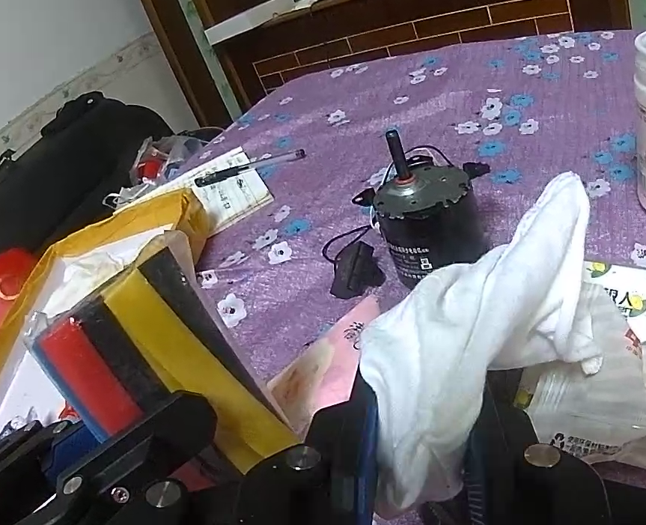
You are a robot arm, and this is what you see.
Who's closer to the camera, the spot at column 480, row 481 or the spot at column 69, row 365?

spot at column 480, row 481

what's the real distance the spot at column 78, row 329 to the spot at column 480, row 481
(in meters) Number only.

0.105

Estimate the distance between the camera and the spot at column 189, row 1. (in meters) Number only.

1.476

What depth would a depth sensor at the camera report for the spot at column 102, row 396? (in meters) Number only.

0.118

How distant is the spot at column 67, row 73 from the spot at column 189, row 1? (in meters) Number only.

0.523

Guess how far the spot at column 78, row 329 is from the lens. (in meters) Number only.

0.113

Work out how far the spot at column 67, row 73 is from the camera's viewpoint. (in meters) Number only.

1.412

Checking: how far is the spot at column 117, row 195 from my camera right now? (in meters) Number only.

1.252

